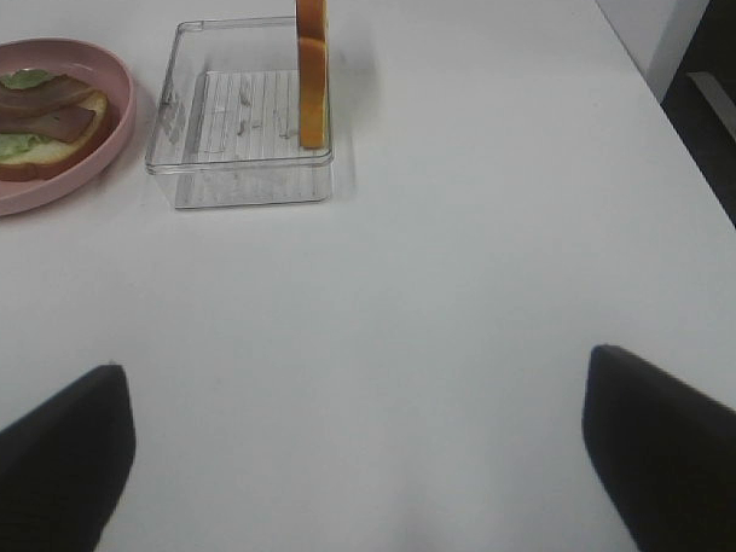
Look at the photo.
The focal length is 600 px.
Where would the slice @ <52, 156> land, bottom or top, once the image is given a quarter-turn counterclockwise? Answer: bottom
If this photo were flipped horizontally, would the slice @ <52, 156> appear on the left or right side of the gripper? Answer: right
